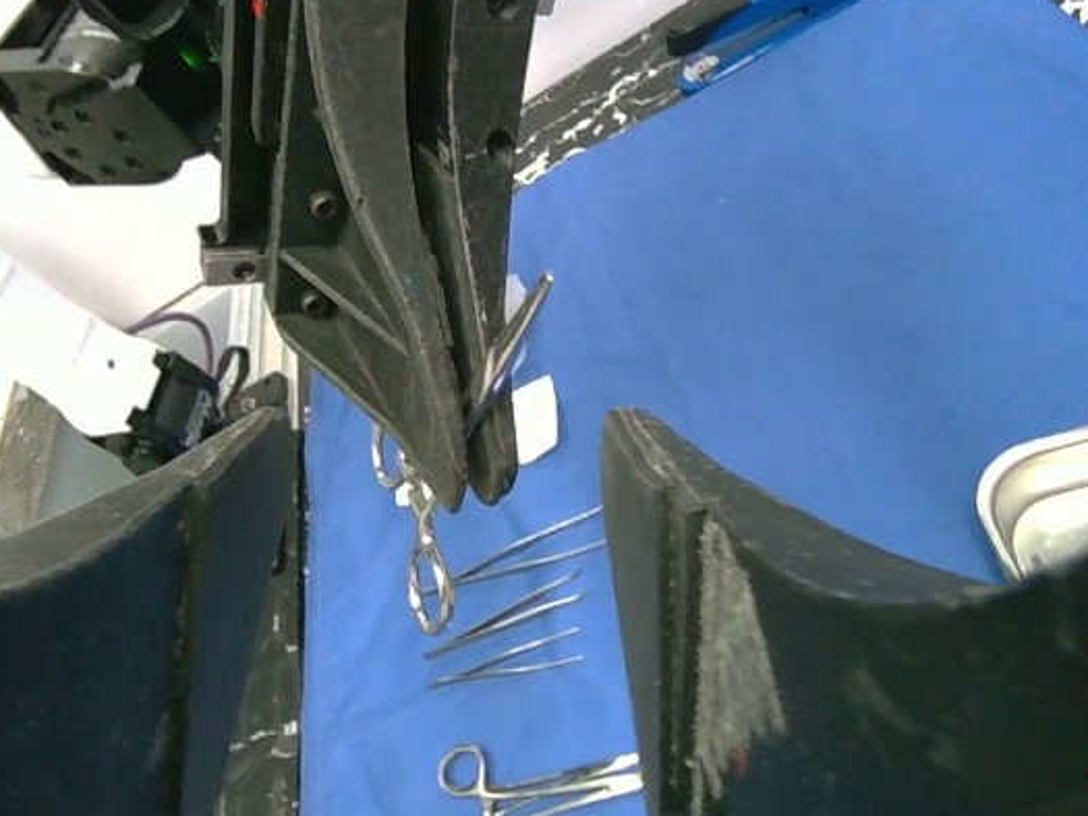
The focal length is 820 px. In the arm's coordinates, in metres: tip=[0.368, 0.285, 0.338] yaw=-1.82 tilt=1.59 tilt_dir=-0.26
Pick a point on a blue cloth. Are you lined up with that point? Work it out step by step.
Blue cloth: pixel (863, 268)
Where the gripper would land if it went straight down: (824, 761)
Gap right in the image ≈ 0.095 m
Gap up in the image ≈ 0.249 m
Image right, in the arm's axes = (cos(yaw), sin(yaw)) = (cos(-1.82), sin(-1.82)) = (-0.247, -0.969)
Image up, in the arm's axes = (-sin(yaw), cos(yaw)) = (0.969, -0.247)
Move = gap right × image right + gap up × image up = 0.095 × (-0.247, -0.969) + 0.249 × (0.969, -0.247) = (0.218, -0.154) m
Goal = tip + move = (0.368, 0.285) + (0.218, -0.154) = (0.586, 0.131) m
Length of the move = √(0.218² + (-0.154)²) = 0.267 m
Lined up (within 0.02 m)? 0.267 ≥ 0.02, so no
